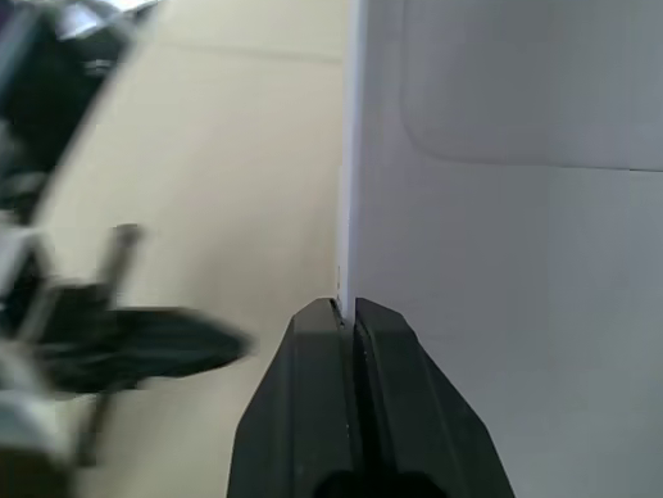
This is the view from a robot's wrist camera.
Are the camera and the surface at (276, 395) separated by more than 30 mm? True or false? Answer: true
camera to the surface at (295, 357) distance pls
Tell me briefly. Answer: Along the camera's viewing axis, the surface at (295, 357) is 73 mm out.
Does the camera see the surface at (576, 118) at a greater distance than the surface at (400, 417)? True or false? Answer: true
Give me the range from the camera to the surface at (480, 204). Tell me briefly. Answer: The surface at (480, 204) sits 113 mm from the camera.
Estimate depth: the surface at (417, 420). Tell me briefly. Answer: The surface at (417, 420) lies at roughly 64 mm from the camera.
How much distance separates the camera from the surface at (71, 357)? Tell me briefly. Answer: Looking through the camera, the surface at (71, 357) is about 229 mm away.
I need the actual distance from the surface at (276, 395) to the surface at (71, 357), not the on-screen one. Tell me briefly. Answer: Measured in 3D, the distance from the surface at (276, 395) to the surface at (71, 357) is 201 mm.
